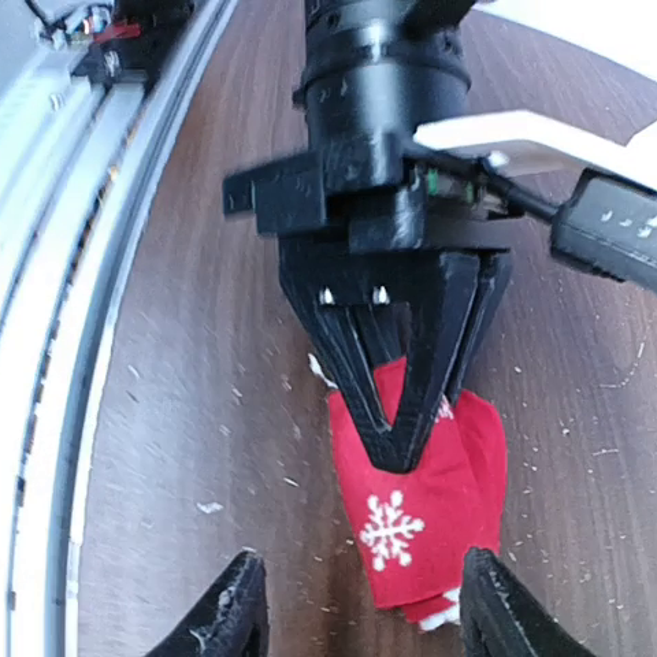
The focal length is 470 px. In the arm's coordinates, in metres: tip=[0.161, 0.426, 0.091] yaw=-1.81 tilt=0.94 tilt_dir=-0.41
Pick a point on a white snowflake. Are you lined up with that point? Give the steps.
White snowflake: pixel (389, 530)
Where the gripper would land, going straight down: (320, 570)
Offset right in the picture: about 0.018 m
Offset up in the picture: about 0.014 m
Picture right, in the arm's axes = (cos(yaw), sin(yaw)) = (cos(-1.81), sin(-1.81)) = (-0.237, -0.972)
Picture up, in the arm's axes = (-sin(yaw), cos(yaw)) = (0.972, -0.237)
Move = offset right * picture right + offset up * picture up = 0.018 * (-0.237, -0.972) + 0.014 * (0.972, -0.237) = (0.009, -0.021) m
Target = tip + move = (0.161, 0.426) + (0.009, -0.021) = (0.170, 0.405) m
Distance to move = sqrt(0.009^2 + (-0.021)^2) = 0.023 m
Lined up (within 0.02 m)? 0.023 >= 0.02, so no
